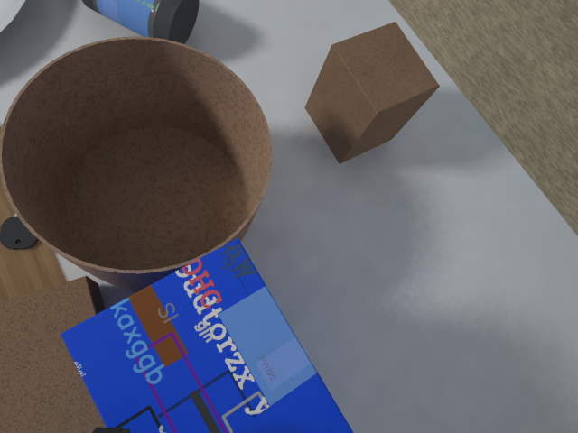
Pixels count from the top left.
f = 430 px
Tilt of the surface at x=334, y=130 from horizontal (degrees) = 90 degrees
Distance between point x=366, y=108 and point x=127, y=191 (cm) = 21 centimeters
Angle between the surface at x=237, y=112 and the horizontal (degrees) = 89 degrees
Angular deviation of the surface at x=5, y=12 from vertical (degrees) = 65 degrees
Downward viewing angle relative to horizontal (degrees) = 69 degrees
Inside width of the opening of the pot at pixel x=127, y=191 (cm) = 15 centimeters
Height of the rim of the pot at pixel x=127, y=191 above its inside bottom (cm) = 11 centimeters
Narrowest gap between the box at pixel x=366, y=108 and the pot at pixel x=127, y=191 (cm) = 9 centimeters
